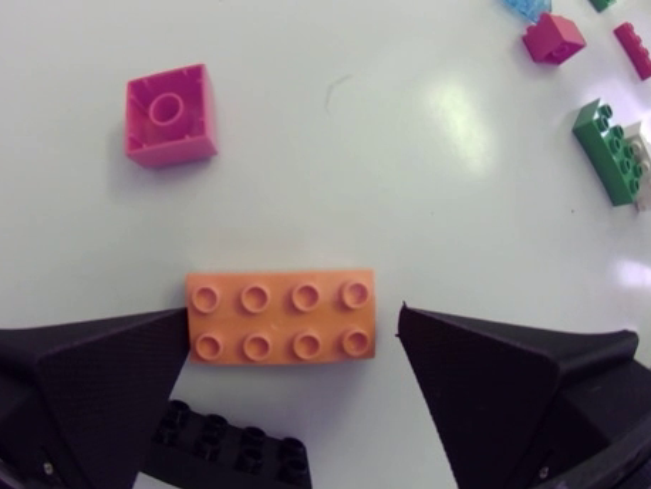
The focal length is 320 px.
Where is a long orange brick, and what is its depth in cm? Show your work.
Position in the image: (296, 317)
Endpoints: (188, 320), (374, 315)
Apparent size = √((374 - 188)² + (320 - 315)²) = 186 px
Real size ≈ 6.3 cm
Distance = focal length × real size / apparent size = 320 × 6.3 / 186 = 10.8 cm
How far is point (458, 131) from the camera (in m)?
0.130
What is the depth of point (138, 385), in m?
0.071
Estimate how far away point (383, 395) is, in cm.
12.0
